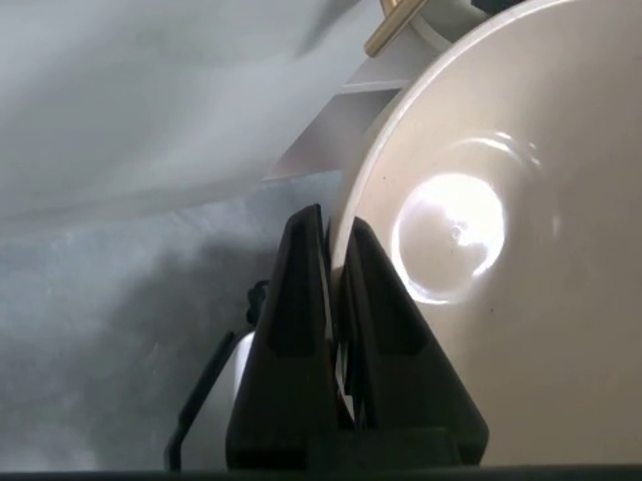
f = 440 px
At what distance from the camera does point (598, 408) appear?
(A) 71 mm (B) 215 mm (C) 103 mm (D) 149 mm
D
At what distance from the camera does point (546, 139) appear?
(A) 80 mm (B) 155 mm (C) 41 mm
B
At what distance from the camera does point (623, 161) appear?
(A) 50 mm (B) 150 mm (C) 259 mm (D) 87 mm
B
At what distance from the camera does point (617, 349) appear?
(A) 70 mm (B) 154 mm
B
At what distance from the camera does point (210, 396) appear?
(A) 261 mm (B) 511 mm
B
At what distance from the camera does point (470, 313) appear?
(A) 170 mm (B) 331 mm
A
